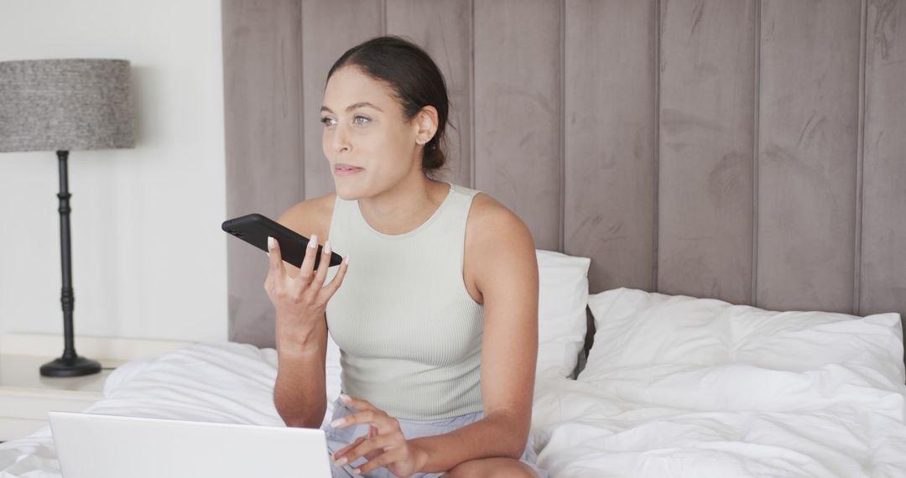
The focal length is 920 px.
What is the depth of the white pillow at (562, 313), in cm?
221.3
